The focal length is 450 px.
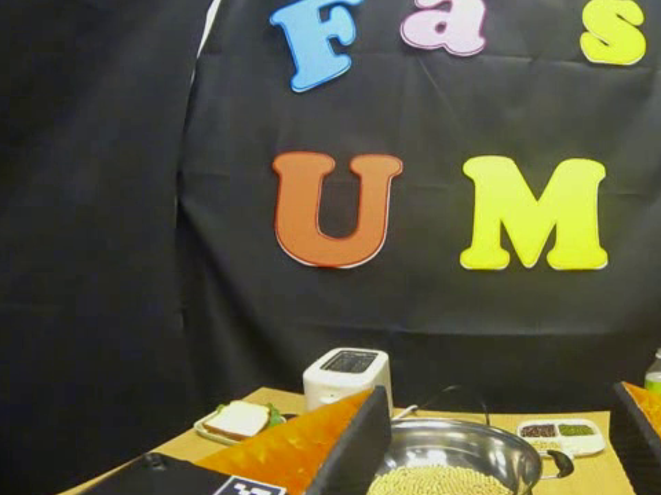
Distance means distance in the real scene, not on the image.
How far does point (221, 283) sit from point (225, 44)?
72.1 cm

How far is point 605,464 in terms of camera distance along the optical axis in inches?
19.51

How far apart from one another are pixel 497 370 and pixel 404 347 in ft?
0.718

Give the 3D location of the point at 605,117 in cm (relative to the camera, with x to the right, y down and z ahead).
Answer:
(61.6, -34.4, 82.4)

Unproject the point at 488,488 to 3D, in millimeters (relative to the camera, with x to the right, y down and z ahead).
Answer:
(167, 373, 484)

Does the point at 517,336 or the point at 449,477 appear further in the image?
the point at 517,336

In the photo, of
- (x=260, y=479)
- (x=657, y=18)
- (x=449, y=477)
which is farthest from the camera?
(x=657, y=18)

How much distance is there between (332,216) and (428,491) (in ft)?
2.304

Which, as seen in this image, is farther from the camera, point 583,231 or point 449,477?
point 583,231

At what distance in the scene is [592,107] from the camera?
2.735 ft

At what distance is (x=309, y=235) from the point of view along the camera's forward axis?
1.042m

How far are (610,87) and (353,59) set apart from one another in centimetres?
64.8

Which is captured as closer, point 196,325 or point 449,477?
point 449,477

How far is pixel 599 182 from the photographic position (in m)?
0.834

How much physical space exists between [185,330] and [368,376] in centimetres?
58.9

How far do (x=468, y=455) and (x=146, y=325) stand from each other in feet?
2.511

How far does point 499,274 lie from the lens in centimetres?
91.1

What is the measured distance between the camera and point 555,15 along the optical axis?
0.853 m

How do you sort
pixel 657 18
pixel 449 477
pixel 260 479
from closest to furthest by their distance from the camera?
pixel 260 479 < pixel 449 477 < pixel 657 18

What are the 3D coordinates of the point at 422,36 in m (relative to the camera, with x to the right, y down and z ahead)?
(0.189, -0.591, 0.964)

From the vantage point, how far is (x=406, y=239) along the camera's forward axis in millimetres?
979

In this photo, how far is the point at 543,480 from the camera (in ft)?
1.633

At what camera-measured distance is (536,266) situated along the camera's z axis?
883 mm
